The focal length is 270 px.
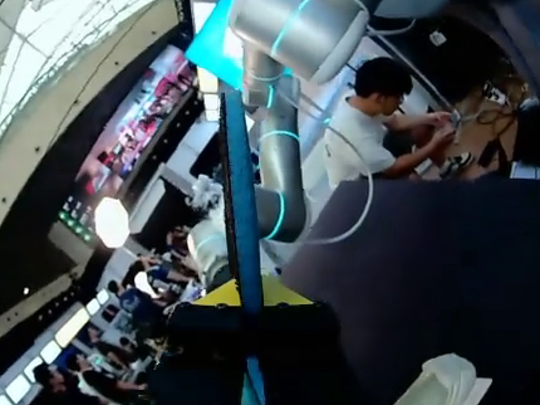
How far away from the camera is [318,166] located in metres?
1.650

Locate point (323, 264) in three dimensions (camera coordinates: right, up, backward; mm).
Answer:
(173, -204, -839)

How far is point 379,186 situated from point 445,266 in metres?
0.420

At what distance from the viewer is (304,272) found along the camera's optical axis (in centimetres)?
91.9

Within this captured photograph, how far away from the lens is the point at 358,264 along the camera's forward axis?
26.58 inches

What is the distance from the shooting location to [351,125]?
44.39 inches

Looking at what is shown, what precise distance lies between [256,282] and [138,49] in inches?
261.51

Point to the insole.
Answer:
(235, 183)

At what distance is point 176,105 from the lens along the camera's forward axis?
617.6 centimetres

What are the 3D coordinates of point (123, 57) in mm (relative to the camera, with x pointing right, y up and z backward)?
(-3270, 3176, -4631)

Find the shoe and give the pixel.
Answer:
[433, 401]

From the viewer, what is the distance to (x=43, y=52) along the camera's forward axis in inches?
114.08

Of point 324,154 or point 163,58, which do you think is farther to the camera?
point 163,58

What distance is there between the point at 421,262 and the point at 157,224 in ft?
21.709

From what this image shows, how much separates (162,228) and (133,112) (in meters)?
3.030

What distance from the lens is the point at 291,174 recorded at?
512mm

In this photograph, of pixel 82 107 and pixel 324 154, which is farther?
pixel 82 107

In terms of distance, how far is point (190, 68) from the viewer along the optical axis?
6.026m

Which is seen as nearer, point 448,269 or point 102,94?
point 448,269
